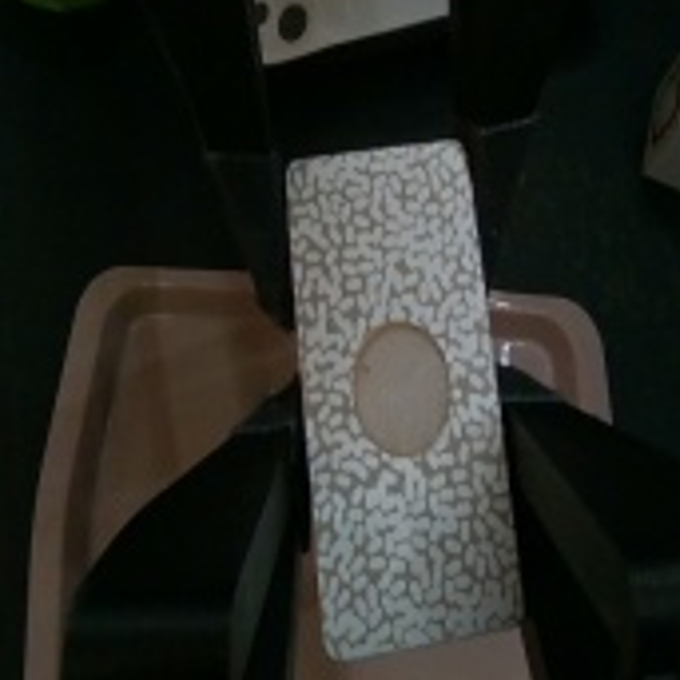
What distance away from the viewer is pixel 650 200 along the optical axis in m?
0.275

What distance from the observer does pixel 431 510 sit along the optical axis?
0.368 ft

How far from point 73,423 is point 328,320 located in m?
0.162

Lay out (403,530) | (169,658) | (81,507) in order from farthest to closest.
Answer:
(81,507) → (403,530) → (169,658)

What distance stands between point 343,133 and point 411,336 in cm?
18.0

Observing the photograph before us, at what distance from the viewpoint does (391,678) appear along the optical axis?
233 mm

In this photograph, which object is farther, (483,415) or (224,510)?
(483,415)

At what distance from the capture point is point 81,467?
24.4 centimetres

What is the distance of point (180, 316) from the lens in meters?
0.264

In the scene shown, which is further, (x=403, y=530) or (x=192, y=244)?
(x=192, y=244)

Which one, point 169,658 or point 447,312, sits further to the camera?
point 447,312

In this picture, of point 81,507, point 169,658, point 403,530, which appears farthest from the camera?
point 81,507

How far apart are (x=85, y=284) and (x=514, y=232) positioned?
18.6 centimetres

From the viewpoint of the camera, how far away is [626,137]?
11.12 inches

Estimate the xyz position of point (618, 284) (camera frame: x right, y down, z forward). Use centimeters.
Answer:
(12.1, -1.8, 26.6)

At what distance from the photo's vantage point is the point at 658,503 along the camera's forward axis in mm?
82

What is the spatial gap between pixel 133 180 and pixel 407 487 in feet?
0.692

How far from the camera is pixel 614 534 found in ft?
0.254

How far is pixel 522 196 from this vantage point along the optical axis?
276 millimetres

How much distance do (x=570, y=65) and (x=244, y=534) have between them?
26.9cm

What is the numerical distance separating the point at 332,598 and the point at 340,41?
18.9 centimetres

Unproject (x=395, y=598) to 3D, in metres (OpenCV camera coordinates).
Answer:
(0.010, 0.034, 0.110)

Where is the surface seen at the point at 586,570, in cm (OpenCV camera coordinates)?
(3.4, 2.4, 8.5)
